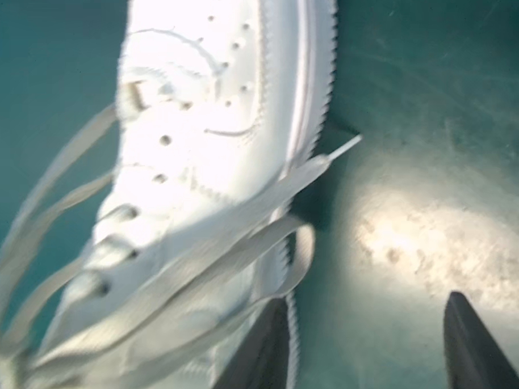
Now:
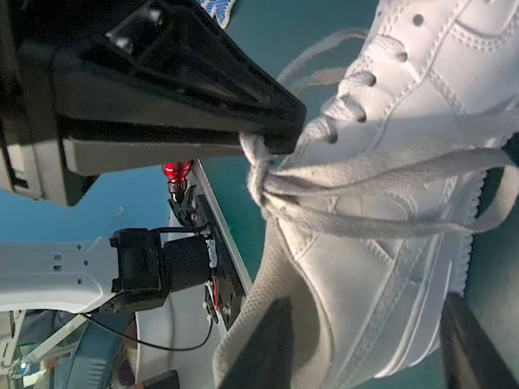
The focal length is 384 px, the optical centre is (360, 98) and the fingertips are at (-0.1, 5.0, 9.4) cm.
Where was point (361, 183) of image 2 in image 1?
[150, 321]
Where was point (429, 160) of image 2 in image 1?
[217, 262]
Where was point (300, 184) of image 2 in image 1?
[74, 359]
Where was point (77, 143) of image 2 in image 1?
out of view
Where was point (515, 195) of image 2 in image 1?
[311, 244]
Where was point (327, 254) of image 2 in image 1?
out of view
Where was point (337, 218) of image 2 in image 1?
[132, 374]
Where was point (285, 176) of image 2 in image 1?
[52, 360]
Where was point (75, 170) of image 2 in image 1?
out of view
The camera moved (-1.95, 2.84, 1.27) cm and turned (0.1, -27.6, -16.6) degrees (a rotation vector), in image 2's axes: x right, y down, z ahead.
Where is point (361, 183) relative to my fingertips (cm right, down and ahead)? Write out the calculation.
Match in image 1: (150, 321)
Lens distortion: small, but non-square pixels can throw off triangulation
Depth ~ 13.5 cm
Right of the camera ~ 0.0 cm
Down from the camera ~ 2.8 cm
Offset = (right, down, depth) - fingertips = (0.0, 2.8, 13.5) - (-0.1, 5.0, 9.4) = (0.1, -2.2, 4.1) cm
If I closed now, would that point be between the fingertips? no
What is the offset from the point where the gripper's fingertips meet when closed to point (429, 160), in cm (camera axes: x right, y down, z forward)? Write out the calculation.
Match in image 1: (217, 262)
Lens distortion: small
Corrected for the turn = (217, 262) rotated by (-0.1, 27.6, 16.6) degrees = (368, 231)
Shift in y = 231 - 160 = 71 px
Pixels from centre = 231 - 98 = 133 px
Depth = (focal length * move down - pixels from centre * move ahead) / shift = (384 * 2.84 - 133 * 1.27) / 71 = (1090.56 - 168.91) / 71 = 921.65 / 71 = 13.0 cm
Right of the camera = (x - centre x) * depth / focal length = (429 - 360) * 13.0 / 384 = 2.3 cm
Down from the camera = (y - centre y) * depth / focal length = (160 - 98) * 13.0 / 384 = 2.1 cm
Offset = (right, down, depth) - fingertips = (2.3, 2.1, 13.0) - (-0.1, 5.0, 9.4) = (2.4, -2.9, 3.6) cm
If I closed now, would that point be between the fingertips? no
